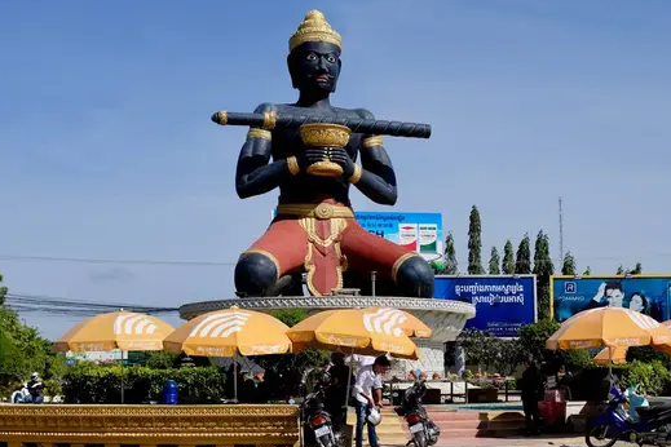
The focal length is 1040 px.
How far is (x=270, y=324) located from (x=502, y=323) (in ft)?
124

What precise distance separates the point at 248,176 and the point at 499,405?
29.4 ft

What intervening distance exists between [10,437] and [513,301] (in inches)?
1538

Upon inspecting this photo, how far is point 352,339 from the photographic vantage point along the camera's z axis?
45.6 ft

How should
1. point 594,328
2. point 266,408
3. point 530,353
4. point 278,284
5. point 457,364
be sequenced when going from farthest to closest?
point 457,364 → point 530,353 → point 278,284 → point 594,328 → point 266,408

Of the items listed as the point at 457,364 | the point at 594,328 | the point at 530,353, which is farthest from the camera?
the point at 457,364

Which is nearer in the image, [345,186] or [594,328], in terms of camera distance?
[594,328]

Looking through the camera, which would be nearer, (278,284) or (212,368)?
(212,368)

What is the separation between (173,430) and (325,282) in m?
13.3

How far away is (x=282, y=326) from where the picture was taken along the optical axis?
14923 mm

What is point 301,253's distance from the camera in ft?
87.9

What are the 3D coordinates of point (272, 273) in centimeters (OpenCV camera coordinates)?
(-158, 124, 2582)

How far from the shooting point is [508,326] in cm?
5112

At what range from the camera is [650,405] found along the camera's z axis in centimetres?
1470

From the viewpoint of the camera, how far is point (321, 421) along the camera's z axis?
41.7 ft

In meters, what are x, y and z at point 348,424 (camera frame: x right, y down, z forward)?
(0.18, 2.85, 14.64)

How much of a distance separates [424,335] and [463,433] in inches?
72.7

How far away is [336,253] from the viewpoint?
27.1 m

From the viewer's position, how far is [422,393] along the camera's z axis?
1348 centimetres

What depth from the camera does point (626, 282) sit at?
5070 cm

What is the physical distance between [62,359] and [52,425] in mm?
33413

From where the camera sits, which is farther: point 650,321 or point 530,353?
point 530,353

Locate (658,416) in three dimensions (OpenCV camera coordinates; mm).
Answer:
(4359, 2607, 13982)
